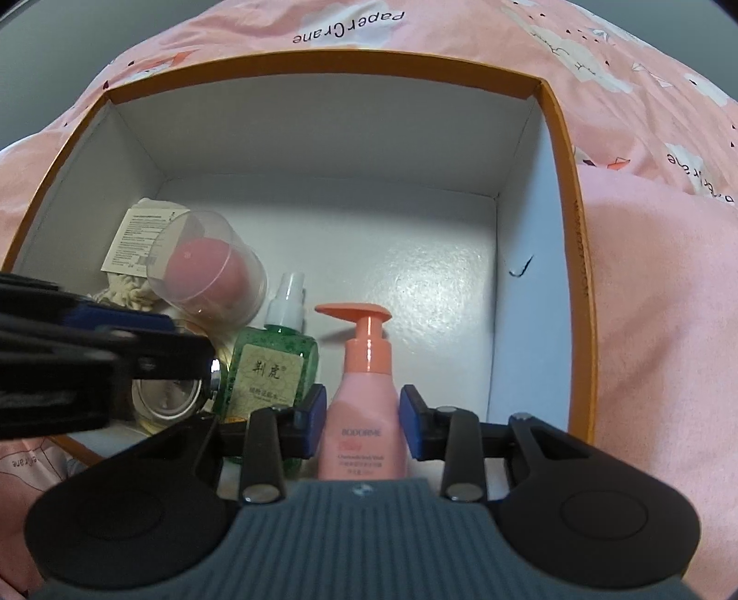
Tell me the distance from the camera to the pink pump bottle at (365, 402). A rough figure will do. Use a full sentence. The pink pump bottle at (365, 402) has a depth from the camera of 139 mm.
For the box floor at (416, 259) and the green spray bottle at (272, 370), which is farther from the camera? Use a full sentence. Between the green spray bottle at (272, 370) and the box floor at (416, 259), the one that lies farther from the camera is the box floor.
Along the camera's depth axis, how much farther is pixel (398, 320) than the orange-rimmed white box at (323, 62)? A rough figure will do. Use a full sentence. The extra depth of pixel (398, 320) over the orange-rimmed white box at (323, 62) is 58 mm.
